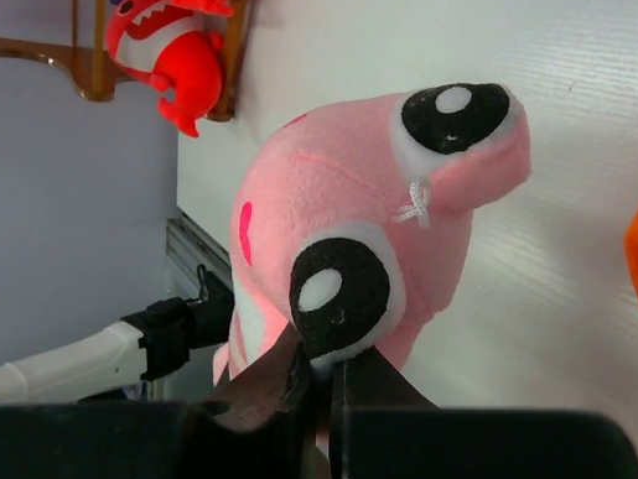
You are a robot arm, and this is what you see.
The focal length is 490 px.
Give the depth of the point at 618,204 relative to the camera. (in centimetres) 26.2 cm.
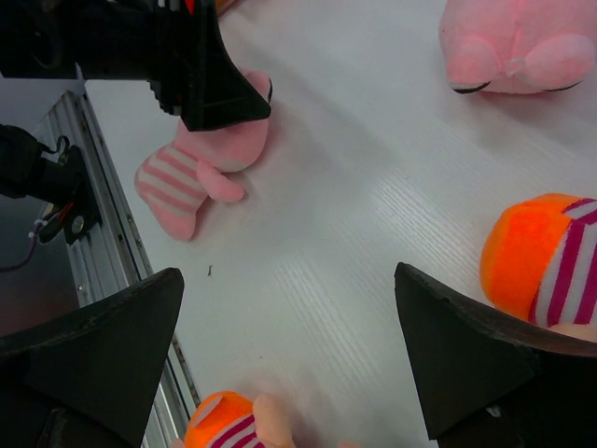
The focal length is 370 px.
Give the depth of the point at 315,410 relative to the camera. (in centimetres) 29.8 cm.
